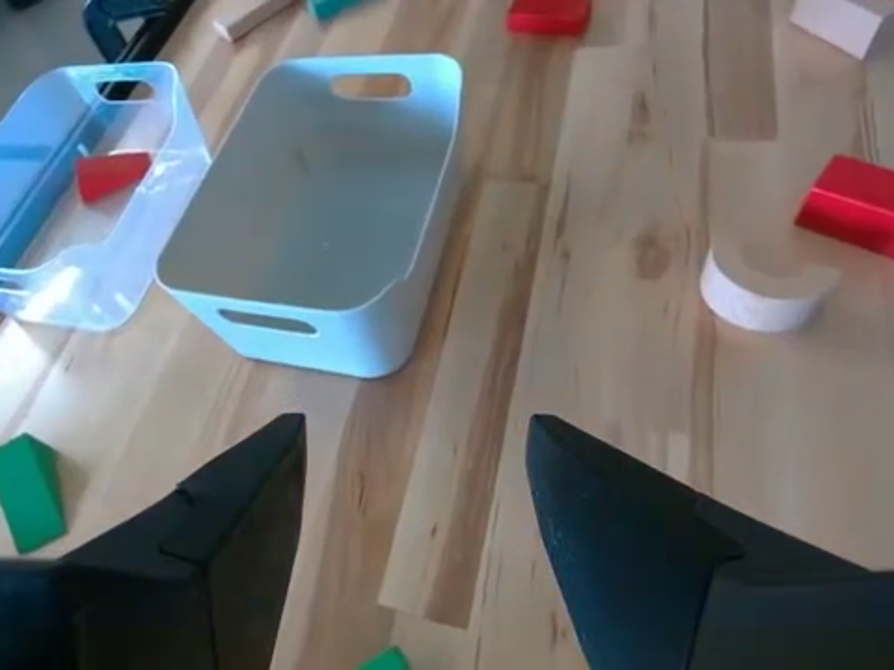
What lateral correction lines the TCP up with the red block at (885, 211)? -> 9.9 in to the right
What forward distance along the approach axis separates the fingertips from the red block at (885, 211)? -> About 8.4 in
